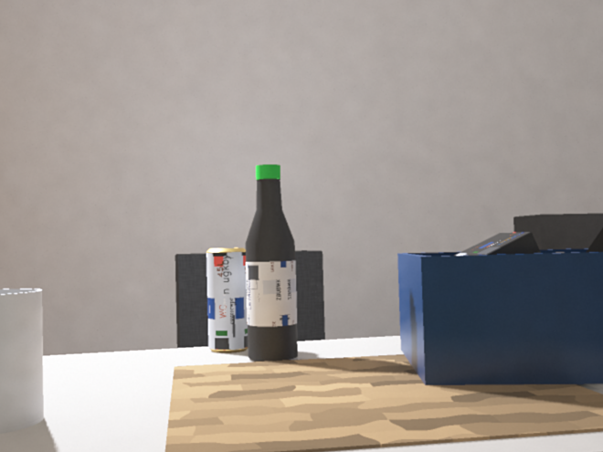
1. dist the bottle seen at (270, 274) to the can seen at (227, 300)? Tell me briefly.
I'd say 98 millimeters.
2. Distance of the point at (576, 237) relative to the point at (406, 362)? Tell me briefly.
About 2135 millimeters, straight-line.
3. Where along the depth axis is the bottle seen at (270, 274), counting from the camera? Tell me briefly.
736 millimeters.
